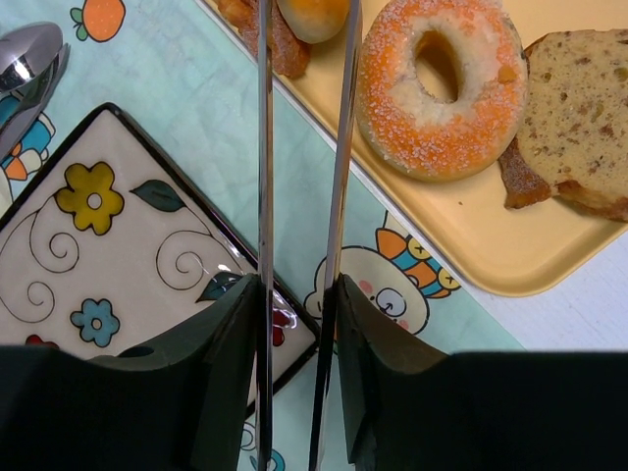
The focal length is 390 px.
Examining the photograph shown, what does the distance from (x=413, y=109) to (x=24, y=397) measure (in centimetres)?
18.6

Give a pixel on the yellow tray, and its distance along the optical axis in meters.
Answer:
[549, 265], 0.214 meters

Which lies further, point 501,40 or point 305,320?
point 305,320

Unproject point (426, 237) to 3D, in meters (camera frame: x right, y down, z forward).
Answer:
(0.067, -0.002, 0.230)

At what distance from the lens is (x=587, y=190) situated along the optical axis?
0.599ft

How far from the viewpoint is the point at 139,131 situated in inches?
9.53

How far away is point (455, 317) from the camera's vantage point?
0.752 ft

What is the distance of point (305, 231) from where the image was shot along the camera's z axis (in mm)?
242

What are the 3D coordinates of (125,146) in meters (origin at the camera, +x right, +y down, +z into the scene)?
(-0.122, -0.061, 0.246)

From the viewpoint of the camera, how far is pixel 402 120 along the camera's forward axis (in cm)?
18.7

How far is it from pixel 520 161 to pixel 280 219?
139 mm

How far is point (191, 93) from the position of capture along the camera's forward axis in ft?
0.814

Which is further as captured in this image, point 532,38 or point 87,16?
point 87,16

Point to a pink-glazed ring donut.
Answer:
[442, 83]

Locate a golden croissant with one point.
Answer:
(310,14)

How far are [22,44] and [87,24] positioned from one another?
49 millimetres

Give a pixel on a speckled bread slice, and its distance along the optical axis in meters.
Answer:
(579, 118), 0.185 meters

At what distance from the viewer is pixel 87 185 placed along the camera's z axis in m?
0.257

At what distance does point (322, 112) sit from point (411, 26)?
0.067 meters

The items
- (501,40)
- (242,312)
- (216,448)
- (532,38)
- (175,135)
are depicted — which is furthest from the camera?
(175,135)

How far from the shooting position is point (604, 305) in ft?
0.703
